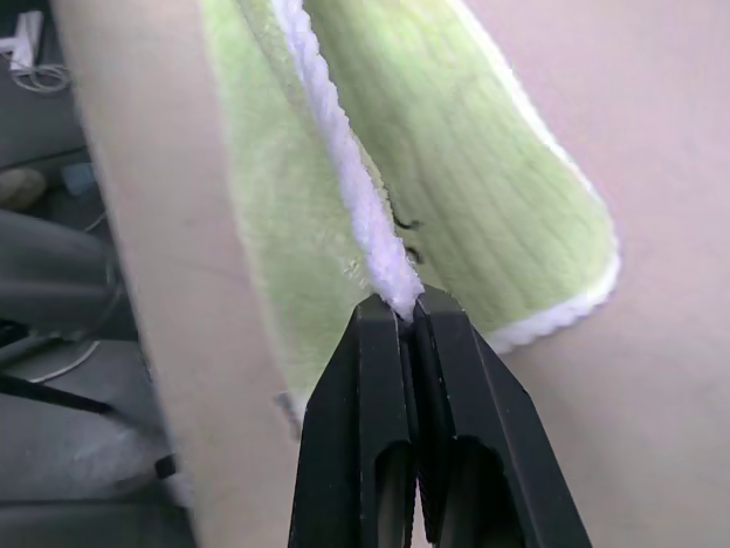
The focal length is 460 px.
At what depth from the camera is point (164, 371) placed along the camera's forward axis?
161 millimetres

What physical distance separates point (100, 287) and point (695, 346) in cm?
44.0

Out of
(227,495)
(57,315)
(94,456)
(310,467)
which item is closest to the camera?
(310,467)

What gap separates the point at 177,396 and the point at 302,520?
0.390 feet

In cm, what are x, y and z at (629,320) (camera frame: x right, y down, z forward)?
(9.5, 1.7, 16.5)

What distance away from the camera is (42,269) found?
14.98 inches

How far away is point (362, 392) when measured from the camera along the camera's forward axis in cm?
6.3

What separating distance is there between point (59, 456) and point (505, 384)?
1055 millimetres

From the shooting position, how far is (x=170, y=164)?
20.2 centimetres

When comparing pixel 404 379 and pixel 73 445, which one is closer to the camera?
pixel 404 379

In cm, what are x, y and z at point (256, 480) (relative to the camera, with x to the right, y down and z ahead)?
(-3.4, 6.6, 14.5)

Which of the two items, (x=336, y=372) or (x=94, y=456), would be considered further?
(x=94, y=456)

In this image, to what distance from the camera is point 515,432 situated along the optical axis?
6.1 centimetres

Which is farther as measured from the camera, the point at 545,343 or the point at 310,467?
the point at 545,343

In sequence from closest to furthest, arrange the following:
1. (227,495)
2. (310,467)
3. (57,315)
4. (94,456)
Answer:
(310,467), (227,495), (57,315), (94,456)

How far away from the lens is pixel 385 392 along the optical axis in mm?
63

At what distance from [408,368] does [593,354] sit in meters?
0.115

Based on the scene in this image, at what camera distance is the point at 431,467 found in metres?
0.065

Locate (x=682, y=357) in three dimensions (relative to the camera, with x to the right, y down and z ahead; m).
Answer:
(0.112, 0.029, 0.162)

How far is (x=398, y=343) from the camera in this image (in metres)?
0.071

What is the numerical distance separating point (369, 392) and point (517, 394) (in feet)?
0.071

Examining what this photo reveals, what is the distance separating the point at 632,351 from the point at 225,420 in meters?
0.142

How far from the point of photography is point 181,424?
0.503 ft
